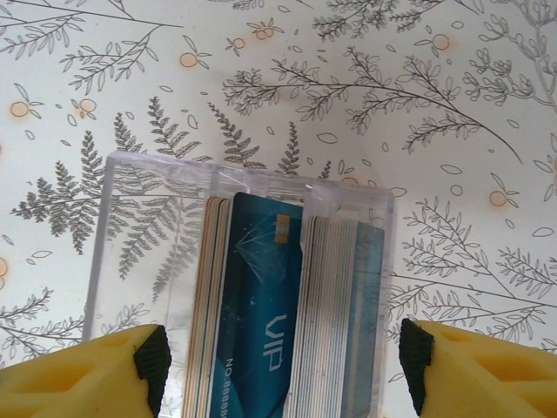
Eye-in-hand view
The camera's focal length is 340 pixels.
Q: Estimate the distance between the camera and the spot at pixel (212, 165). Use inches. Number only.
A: 6.8
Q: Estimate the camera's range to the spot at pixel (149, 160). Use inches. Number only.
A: 6.8
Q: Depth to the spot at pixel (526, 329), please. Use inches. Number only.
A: 6.8
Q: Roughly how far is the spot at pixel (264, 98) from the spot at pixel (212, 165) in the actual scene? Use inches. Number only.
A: 1.7
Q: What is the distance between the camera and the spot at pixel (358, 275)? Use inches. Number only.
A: 6.7
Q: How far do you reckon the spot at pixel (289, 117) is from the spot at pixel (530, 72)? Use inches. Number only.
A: 5.3
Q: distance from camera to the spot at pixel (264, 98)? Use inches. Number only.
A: 7.0
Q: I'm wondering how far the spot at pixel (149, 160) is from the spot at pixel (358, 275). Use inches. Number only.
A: 4.7
